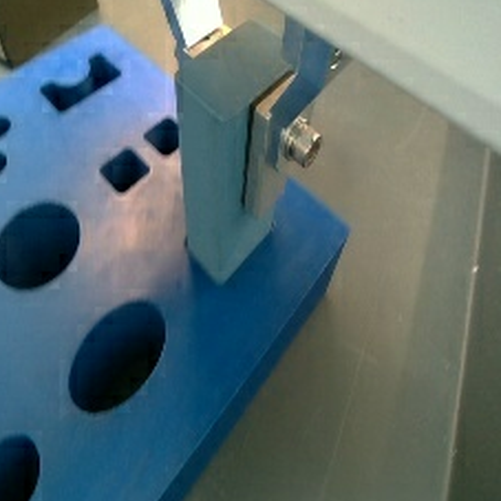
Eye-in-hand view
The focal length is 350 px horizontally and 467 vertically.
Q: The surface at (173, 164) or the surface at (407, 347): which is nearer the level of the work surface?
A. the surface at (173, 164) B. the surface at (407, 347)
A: B
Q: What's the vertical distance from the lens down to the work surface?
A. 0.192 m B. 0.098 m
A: A
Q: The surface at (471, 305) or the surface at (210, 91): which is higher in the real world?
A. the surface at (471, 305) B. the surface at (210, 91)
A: B
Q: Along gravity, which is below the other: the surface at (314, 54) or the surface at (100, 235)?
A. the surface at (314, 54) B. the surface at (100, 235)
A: B
